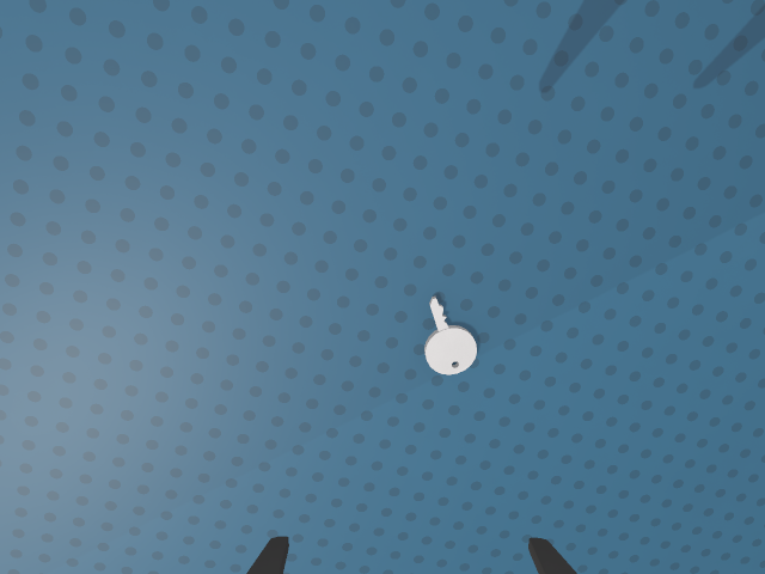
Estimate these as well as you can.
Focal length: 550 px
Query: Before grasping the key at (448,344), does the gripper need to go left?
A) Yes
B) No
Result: B
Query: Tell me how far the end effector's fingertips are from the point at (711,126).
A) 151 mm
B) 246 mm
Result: B
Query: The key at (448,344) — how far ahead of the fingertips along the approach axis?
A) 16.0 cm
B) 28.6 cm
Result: A
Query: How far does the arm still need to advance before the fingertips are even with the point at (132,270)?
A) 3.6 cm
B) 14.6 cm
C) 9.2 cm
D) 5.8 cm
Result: B
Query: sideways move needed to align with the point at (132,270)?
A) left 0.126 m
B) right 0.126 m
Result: A
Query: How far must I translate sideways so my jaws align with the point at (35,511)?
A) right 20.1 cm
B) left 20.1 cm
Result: B
